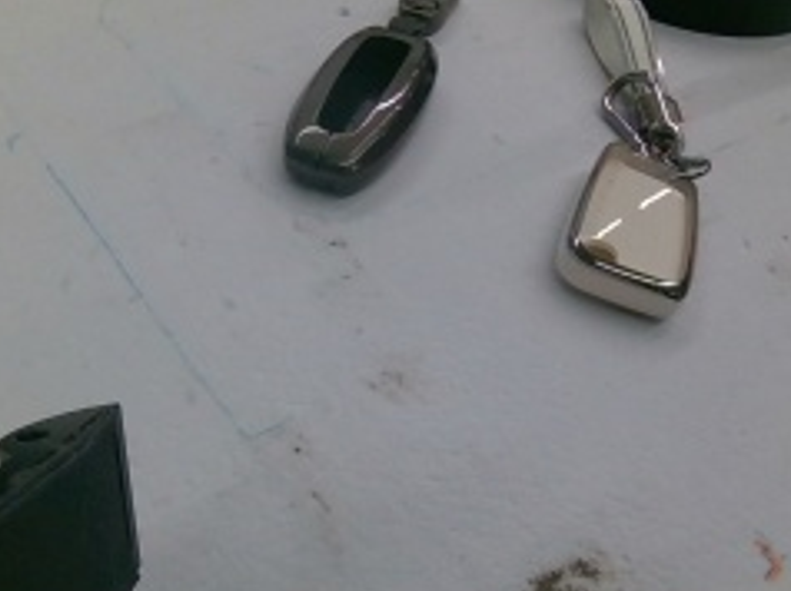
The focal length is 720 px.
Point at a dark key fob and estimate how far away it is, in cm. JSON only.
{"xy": [360, 104], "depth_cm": 24.4}
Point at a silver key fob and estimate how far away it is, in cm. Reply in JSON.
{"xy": [626, 244], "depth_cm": 22.2}
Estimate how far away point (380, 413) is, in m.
0.193
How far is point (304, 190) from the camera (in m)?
0.240
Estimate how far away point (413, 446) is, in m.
0.189
